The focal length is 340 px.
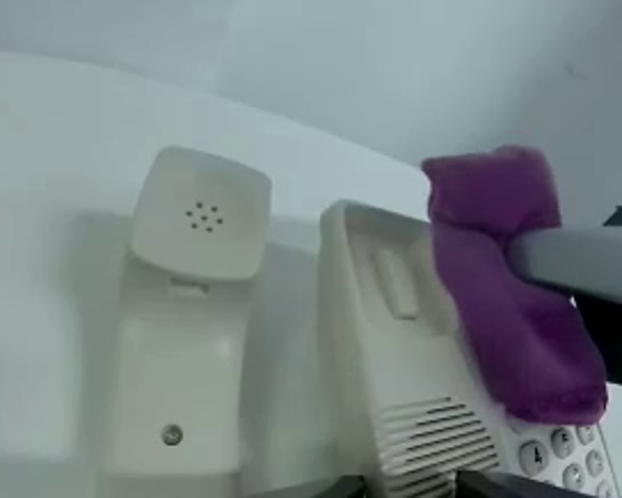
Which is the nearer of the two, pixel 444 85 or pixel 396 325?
pixel 396 325

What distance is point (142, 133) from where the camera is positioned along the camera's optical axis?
10.71 inches

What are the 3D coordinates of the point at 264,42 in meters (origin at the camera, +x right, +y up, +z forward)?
(-0.057, 0.217, 0.356)

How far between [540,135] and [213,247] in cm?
78.5

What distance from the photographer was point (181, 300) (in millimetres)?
125

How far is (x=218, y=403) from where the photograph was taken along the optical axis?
114mm

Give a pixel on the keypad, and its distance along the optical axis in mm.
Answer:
[561,453], 109 mm

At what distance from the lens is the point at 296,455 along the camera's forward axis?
0.421 ft

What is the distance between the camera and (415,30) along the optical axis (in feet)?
1.675

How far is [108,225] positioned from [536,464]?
0.240m

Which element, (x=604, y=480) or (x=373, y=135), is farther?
(x=373, y=135)

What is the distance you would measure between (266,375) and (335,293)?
0.060m

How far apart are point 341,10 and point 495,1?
30.5 centimetres

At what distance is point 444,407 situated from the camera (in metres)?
0.101

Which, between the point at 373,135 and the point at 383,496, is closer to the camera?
the point at 383,496

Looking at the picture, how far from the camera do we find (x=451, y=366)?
114 millimetres

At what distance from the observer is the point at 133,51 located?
34.0cm

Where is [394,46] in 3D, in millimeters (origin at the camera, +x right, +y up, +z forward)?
(118, 333, 526)
